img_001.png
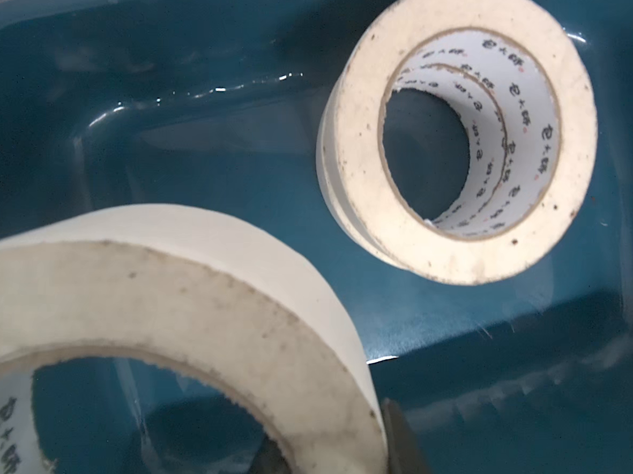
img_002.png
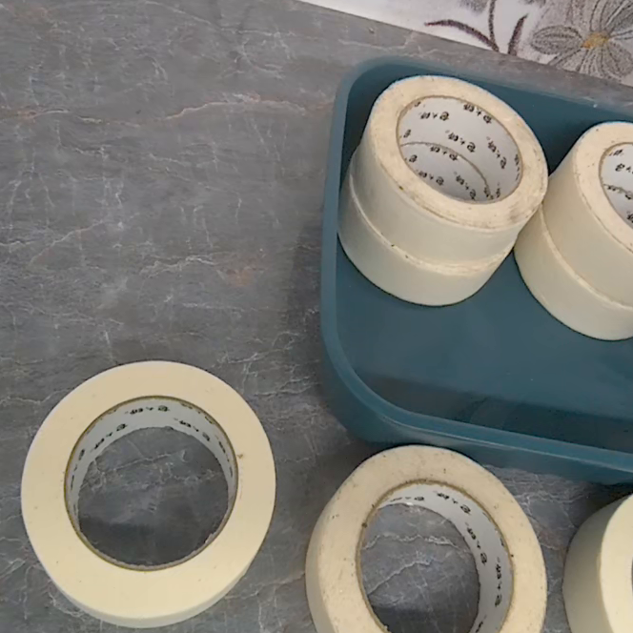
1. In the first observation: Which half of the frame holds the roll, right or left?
Right
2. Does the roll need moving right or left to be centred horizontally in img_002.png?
Right
